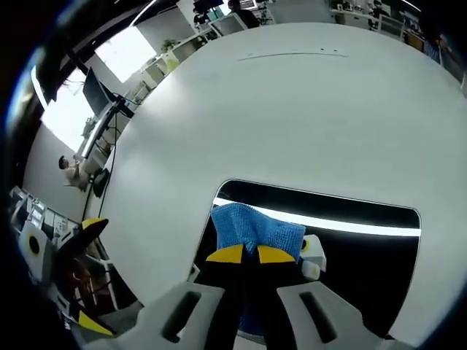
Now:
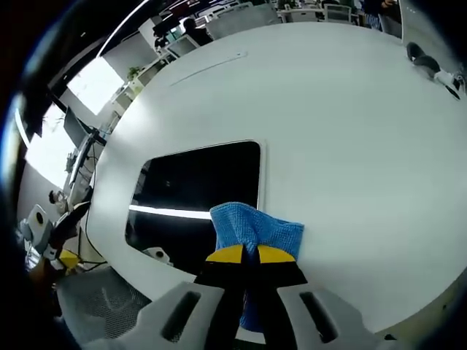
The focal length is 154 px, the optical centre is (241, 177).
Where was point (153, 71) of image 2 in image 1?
[190, 47]
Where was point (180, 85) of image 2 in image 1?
[258, 67]
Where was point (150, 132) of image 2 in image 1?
[223, 125]
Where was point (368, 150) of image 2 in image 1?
out of view
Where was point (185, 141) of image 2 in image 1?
[319, 175]
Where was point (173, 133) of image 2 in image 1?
[283, 146]
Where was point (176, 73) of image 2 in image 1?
[240, 50]
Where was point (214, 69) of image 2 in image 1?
[310, 62]
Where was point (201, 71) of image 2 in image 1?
[285, 56]
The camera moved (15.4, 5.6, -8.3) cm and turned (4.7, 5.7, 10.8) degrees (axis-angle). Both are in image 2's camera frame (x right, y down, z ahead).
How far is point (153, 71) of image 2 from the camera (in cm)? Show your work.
Match in image 1: (190, 47)
Lens distortion: too large to triangulate
Depth by eye: about 272.1 cm
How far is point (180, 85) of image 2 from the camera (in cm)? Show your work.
Match in image 1: (258, 67)
Lens distortion: too large to triangulate
Depth by eye: about 39.3 cm
